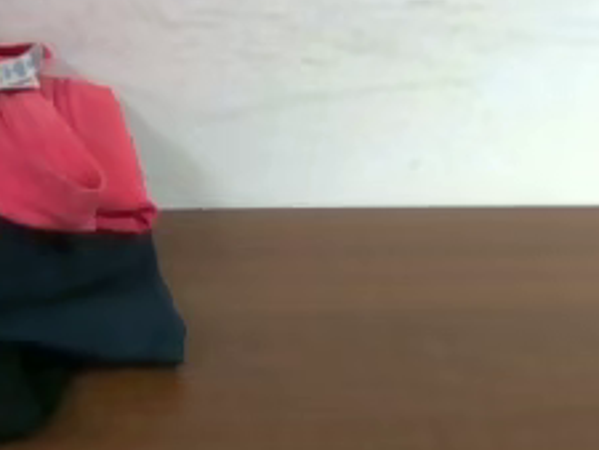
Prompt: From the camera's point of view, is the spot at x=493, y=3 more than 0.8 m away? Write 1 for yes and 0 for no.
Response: 0

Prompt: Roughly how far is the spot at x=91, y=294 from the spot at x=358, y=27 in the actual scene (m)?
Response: Around 0.265 m

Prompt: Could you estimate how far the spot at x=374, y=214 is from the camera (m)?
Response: Around 0.629 m

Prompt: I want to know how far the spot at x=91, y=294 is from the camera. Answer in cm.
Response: Around 43.9 cm

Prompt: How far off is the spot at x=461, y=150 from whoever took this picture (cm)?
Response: Around 62.9 cm

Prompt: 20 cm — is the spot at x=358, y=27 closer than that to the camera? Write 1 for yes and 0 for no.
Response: 0

